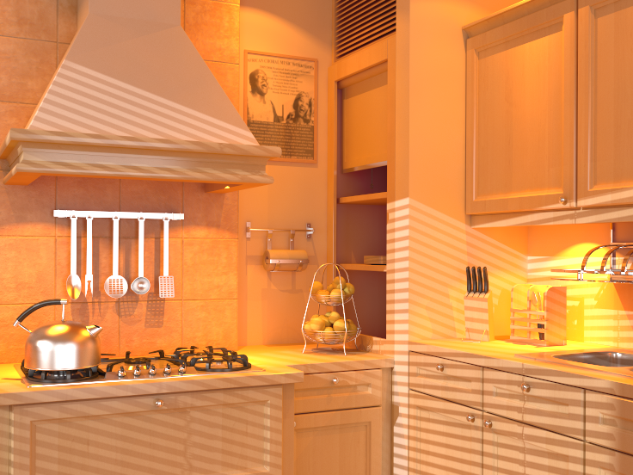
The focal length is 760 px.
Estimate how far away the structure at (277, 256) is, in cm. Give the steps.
Edges: (247, 222), (306, 268)
Actual span ≈ 33.8 cm
Apparent span = sqrt((306 - 247)^2 + (268 - 222)^2) = 75 px
Distance = focal length * actual span / apparent span = 760 * 33.8 / 75 = 342.5 cm
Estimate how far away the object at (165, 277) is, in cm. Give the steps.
Edges: (164, 217), (166, 298)
Actual span ≈ 32.3 cm
Apparent span = sqrt((166 - 164)^2 + (298 - 217)^2) = 81 px
Distance = focal length * actual span / apparent span = 760 * 32.3 / 81 = 303.1 cm
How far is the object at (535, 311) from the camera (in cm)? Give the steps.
Edges: (538, 284), (538, 345)
Actual span ≈ 23.5 cm
Apparent span = 345 - 284 = 61 px
Distance = focal length * actual span / apparent span = 760 * 23.5 / 61 = 292.8 cm
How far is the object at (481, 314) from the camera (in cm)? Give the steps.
Edges: (477, 294), (480, 341)
Actual span ≈ 18.3 cm
Apparent span = sqrt((480 - 477)^2 + (341 - 294)^2) = 47 px
Distance = focal length * actual span / apparent span = 760 * 18.3 / 47 = 295.9 cm
